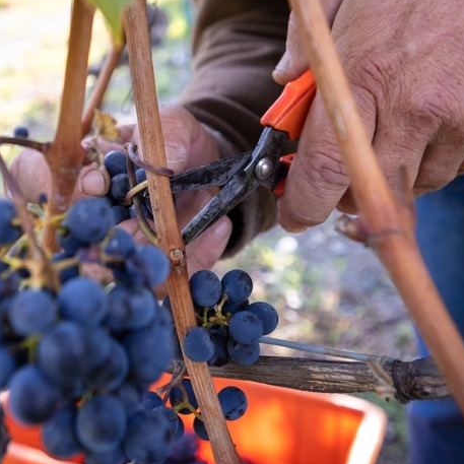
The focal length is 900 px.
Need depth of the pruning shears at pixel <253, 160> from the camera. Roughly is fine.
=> Roughly 41 centimetres.
